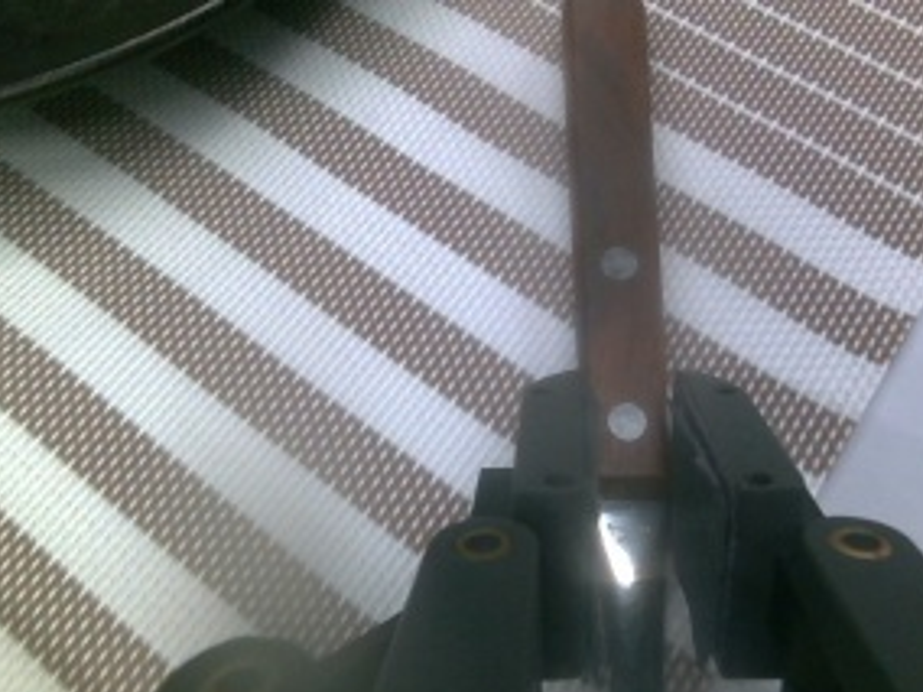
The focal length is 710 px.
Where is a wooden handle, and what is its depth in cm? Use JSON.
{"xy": [619, 326], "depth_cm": 9.5}
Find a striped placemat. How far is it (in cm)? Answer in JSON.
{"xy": [222, 268], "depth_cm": 12.5}
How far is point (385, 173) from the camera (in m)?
0.131
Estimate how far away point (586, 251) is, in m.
0.097
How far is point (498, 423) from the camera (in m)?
0.114
